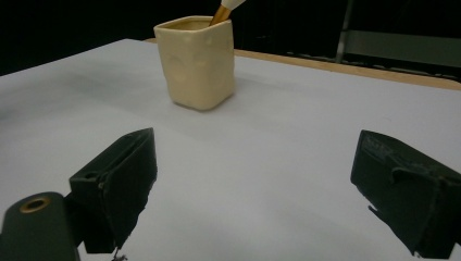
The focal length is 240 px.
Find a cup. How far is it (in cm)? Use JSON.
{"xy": [196, 45], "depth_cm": 27.8}
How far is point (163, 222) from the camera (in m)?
0.20
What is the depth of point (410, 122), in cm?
28.8
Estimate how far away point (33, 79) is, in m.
0.48
